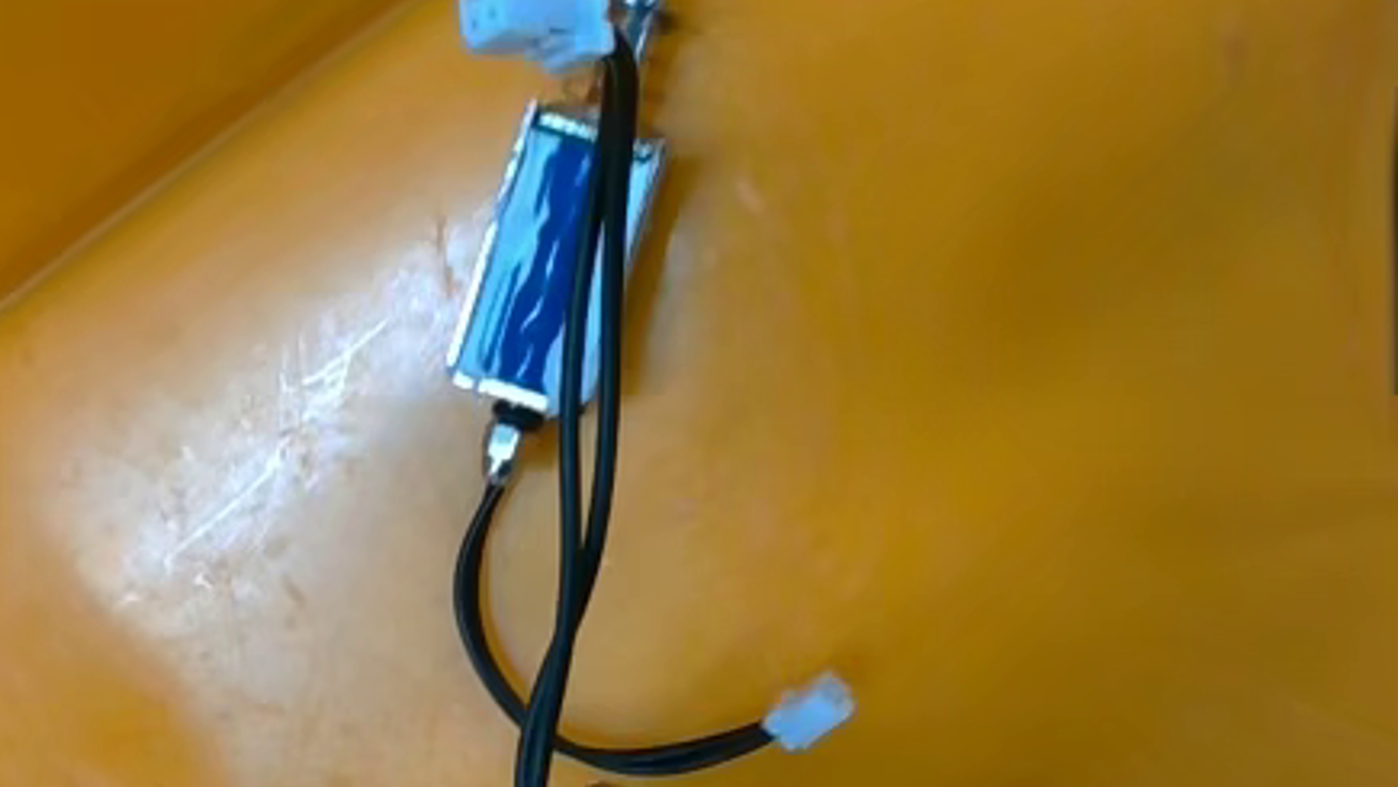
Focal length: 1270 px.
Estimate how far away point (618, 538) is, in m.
0.149
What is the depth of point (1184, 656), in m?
0.140
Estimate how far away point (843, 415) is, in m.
0.143
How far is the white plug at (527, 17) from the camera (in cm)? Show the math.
Real span ≈ 1.6 cm
Edge pixels: (462, 9), (612, 28)
Span in the image = sqrt((612 - 462)^2 + (28 - 9)^2) = 151 px
Distance from the camera = focal length * real span / span in the image = 1270 * 1.6 / 151 = 13.5 cm
